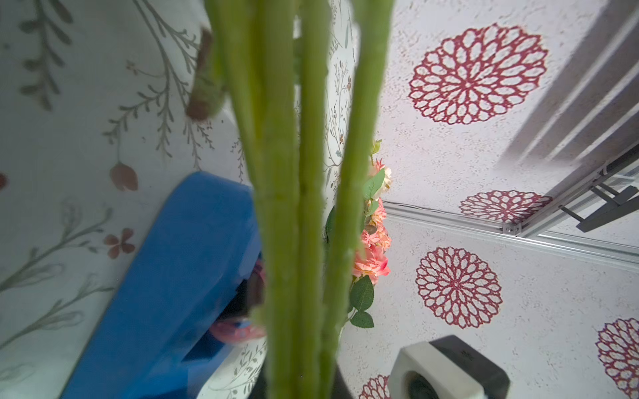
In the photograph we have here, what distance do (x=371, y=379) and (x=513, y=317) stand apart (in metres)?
0.393

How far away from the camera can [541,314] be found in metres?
0.551

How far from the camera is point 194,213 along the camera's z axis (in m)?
0.100

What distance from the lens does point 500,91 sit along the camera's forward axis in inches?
13.42

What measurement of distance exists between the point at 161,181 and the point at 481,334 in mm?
777

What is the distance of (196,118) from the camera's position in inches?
4.30

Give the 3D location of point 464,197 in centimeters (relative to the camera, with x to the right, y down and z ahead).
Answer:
(42.5, -0.1, 58.7)

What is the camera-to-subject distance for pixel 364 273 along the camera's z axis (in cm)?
36.3

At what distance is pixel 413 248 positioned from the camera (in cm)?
69.8

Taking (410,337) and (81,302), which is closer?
(81,302)

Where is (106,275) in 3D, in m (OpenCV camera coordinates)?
(-0.077, 0.029, 0.088)

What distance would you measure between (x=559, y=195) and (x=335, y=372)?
0.666m

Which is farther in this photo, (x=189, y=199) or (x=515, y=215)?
(x=515, y=215)

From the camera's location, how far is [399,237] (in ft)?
2.373

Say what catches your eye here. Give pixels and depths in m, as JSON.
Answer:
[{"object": "blue tape dispenser", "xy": [173, 276], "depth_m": 0.091}]

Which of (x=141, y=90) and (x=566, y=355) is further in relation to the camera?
(x=566, y=355)

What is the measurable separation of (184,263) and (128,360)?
1.45 inches

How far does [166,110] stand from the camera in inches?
3.74
